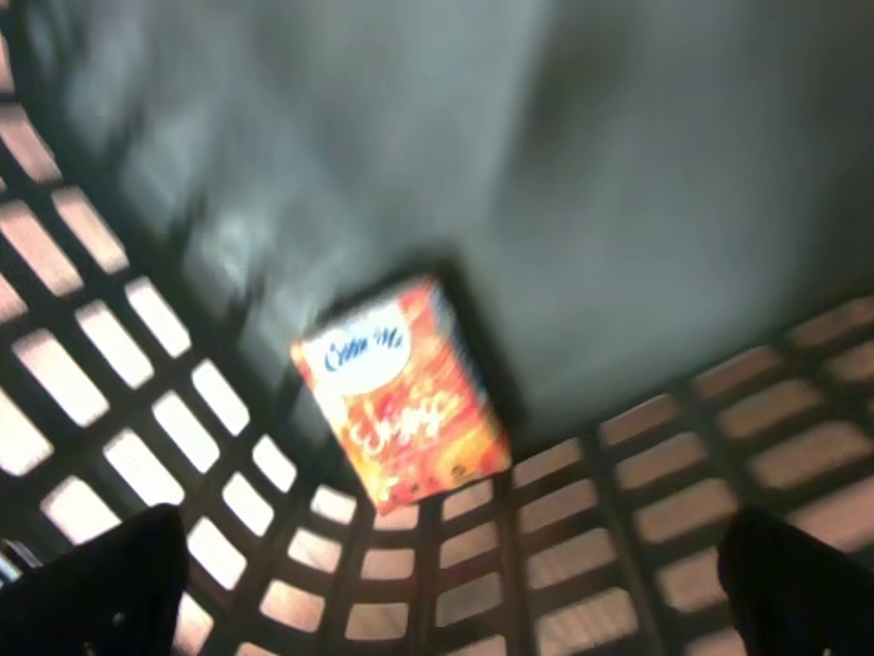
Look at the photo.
The orange tissue pack is roughly 5.4 cm across.
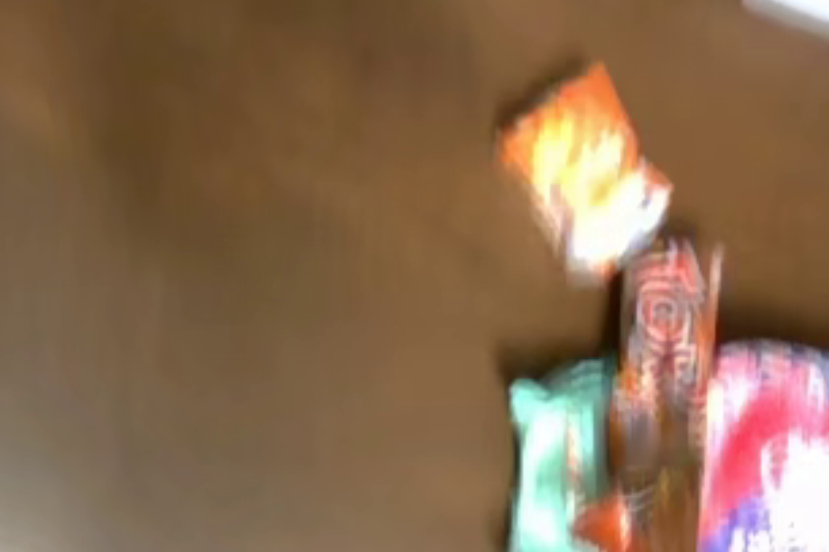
The small orange packet @ (x=570, y=147) is roughly 5.1 cm across.
